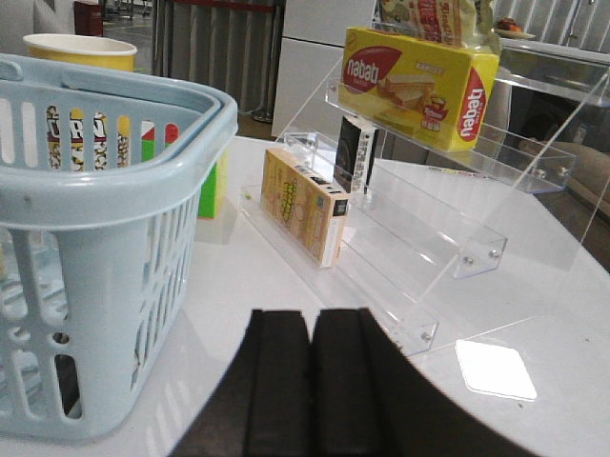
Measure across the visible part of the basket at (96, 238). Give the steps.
Physical span ≈ 25.5 cm
Edges: (118, 71), (118, 424)
Span in the image = 424 - 71 = 353 px
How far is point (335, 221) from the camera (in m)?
0.477
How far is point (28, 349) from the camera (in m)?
0.239
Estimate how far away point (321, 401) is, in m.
0.083
